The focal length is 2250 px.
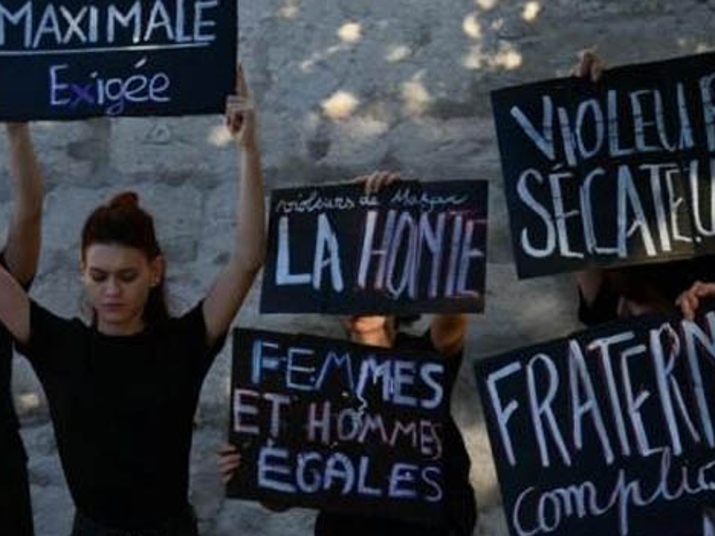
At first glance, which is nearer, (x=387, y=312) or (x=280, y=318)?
(x=387, y=312)

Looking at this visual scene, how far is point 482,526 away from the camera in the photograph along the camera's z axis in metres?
6.86

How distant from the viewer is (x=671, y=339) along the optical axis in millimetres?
4797

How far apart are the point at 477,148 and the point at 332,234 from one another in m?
1.48

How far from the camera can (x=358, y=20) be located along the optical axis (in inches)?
277

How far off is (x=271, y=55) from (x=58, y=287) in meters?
1.04

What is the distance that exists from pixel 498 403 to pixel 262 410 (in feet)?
2.52

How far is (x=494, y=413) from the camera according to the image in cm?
497

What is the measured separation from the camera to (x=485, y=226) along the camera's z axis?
17.9ft

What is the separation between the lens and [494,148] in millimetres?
6880

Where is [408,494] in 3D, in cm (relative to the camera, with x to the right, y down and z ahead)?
(12, 54, 535)

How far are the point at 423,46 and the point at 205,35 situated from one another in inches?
61.9

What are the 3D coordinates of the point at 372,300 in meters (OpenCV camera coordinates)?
(0.04, 0.08, 5.46)

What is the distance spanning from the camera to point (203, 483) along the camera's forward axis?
7149 mm

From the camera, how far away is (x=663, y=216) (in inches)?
201

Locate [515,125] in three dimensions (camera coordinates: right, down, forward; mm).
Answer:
(368, -331, 5248)

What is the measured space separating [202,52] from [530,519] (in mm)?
1452

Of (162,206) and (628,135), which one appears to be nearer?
(628,135)

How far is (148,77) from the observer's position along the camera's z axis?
18.1ft

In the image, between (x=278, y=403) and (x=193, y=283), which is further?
(x=193, y=283)

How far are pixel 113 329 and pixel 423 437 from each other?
80 cm
